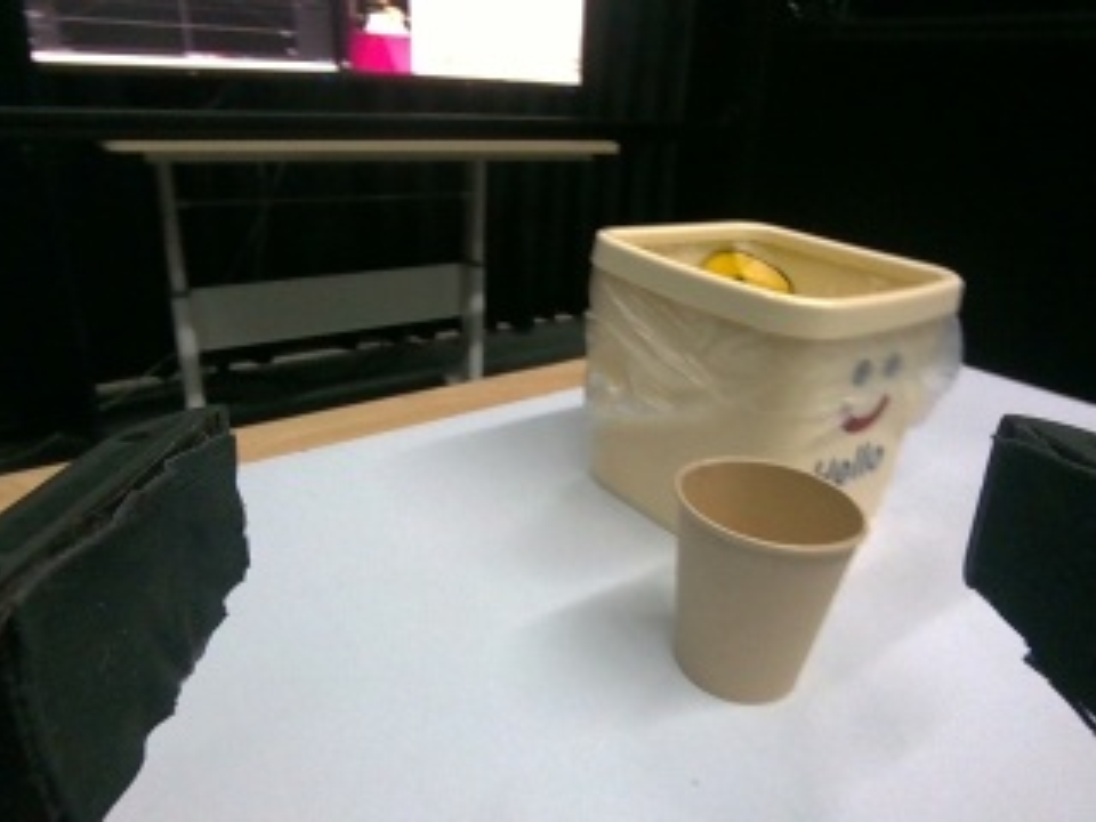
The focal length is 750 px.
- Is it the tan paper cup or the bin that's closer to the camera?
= tan paper cup
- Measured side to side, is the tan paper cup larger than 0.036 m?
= yes
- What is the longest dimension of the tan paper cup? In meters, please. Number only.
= 0.098
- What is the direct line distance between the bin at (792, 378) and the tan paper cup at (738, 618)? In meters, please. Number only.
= 0.119
